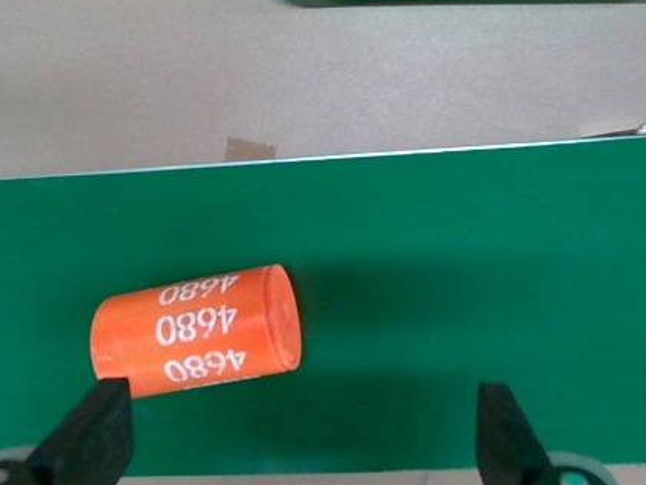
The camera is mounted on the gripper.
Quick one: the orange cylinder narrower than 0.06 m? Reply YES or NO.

YES

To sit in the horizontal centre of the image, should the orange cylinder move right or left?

Right

